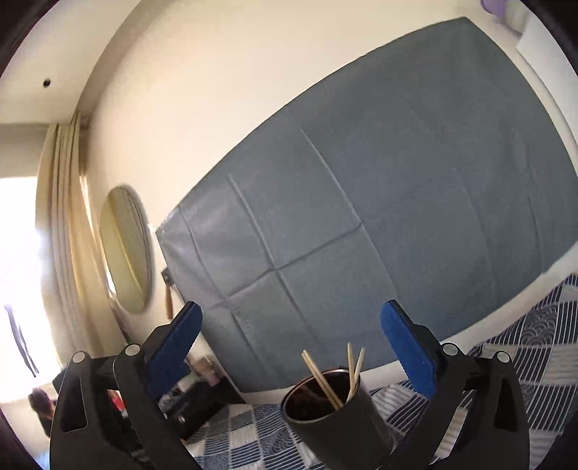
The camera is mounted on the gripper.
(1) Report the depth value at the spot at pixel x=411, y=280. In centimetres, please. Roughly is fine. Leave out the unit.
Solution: 36
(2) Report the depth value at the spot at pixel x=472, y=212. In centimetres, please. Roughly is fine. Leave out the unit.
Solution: 30
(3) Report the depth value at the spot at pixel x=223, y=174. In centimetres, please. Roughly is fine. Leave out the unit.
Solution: 51
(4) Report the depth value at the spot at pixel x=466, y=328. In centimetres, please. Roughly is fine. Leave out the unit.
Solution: 32
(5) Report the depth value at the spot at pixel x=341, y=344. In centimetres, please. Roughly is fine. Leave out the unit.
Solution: 44
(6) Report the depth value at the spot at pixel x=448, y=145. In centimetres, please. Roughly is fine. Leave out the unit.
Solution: 30
